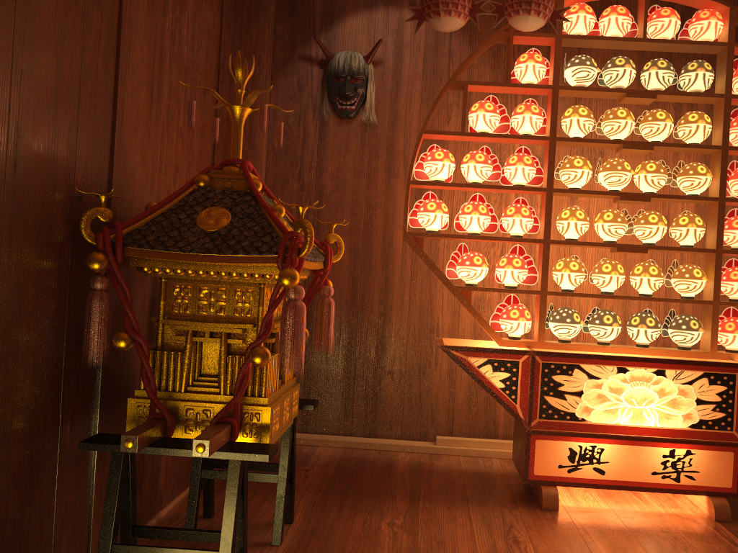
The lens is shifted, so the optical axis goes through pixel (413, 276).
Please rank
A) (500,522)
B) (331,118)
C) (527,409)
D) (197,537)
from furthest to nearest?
1. (331,118)
2. (527,409)
3. (500,522)
4. (197,537)

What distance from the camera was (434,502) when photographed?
2.54 metres

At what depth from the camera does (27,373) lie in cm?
144

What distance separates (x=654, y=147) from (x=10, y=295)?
7.96 ft

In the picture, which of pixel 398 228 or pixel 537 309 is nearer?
pixel 537 309

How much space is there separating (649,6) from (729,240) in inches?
55.2

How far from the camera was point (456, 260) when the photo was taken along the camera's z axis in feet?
9.25

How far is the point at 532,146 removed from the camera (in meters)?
3.35

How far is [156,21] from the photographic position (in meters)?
1.98

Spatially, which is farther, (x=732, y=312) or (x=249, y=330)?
(x=732, y=312)

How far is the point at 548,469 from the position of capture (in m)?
2.59

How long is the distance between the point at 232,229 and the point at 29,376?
1.89 feet

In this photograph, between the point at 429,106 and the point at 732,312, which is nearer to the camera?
the point at 732,312

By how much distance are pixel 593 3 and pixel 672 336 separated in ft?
5.91

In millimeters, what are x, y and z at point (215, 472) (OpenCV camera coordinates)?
(-655, 648, 2102)

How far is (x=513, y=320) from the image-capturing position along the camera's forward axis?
8.91 feet

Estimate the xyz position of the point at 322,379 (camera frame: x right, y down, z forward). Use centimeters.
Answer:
(-48, 54, 337)

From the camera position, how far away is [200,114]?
2.40 meters

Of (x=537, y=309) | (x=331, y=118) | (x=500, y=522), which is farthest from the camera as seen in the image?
(x=331, y=118)

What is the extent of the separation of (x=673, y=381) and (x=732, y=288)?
50 centimetres

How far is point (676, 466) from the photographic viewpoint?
258 centimetres

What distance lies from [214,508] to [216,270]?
3.67 ft

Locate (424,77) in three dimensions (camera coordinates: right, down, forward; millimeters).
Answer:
(56, -1051, 3360)
